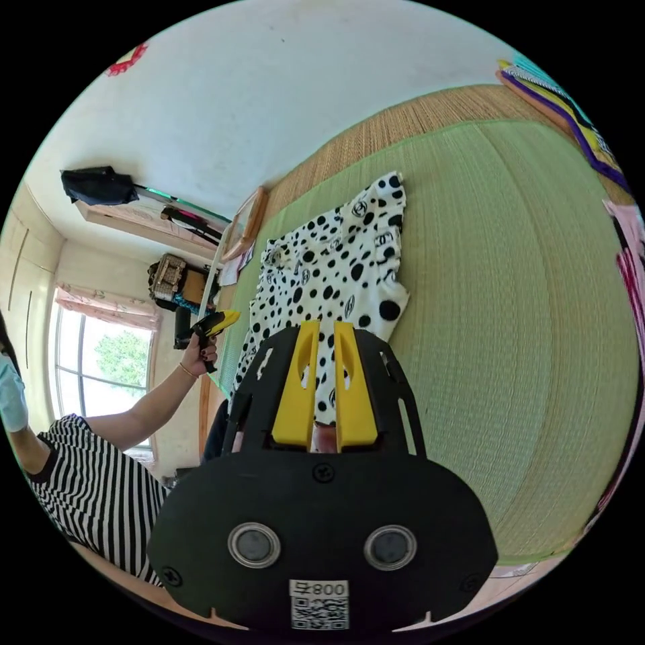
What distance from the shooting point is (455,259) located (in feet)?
0.61

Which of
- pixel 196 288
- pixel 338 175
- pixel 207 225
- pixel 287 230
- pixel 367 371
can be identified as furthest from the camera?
pixel 196 288

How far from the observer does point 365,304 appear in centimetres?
26.6

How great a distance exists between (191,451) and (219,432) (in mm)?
3047

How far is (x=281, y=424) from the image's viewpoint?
0.06 meters

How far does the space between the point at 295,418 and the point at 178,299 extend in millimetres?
2407

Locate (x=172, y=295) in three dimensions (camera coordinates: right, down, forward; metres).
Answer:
(-1.691, -0.362, 1.678)

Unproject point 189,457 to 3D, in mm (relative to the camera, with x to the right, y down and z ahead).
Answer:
(-2212, 2125, 2162)

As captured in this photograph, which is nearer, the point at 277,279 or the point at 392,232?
the point at 392,232

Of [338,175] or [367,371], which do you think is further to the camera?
[338,175]

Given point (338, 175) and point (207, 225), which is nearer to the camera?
point (338, 175)

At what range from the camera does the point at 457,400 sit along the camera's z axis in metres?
0.16

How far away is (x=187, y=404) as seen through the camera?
2.25 metres

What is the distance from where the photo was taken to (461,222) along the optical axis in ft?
0.60

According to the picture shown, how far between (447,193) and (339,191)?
0.26 meters

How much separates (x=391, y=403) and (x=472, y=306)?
0.18 metres

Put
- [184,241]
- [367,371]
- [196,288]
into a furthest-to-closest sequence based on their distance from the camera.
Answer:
[196,288] > [184,241] > [367,371]

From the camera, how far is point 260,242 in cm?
65.7

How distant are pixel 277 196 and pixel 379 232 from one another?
61.7cm

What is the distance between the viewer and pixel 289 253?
0.46 meters

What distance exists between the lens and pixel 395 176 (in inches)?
9.62

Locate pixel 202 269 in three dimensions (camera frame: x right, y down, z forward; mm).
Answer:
(-1465, -700, 1933)

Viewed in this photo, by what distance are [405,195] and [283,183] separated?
2.128 feet
